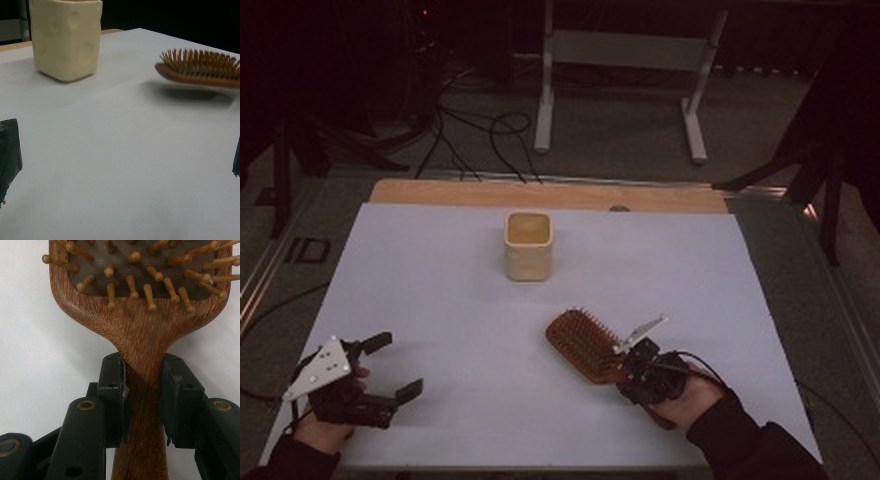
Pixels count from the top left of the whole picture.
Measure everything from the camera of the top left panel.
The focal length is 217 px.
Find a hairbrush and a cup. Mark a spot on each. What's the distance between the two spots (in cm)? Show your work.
Hairbrush: pixel (204, 70), depth ~ 28.5 cm
Cup: pixel (65, 38), depth ~ 28.2 cm
Offset across the image ~ 18.7 cm
Depth offset = 28.5 - 28.2 = 0.3 cm
Total distance = sqrt(offset across the image**2 + depth offset**2) = sqrt(18.7**2 + 0.3**2) = 18.7 cm
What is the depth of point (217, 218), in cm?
16.1
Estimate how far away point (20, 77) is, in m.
0.324
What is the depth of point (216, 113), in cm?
29.7
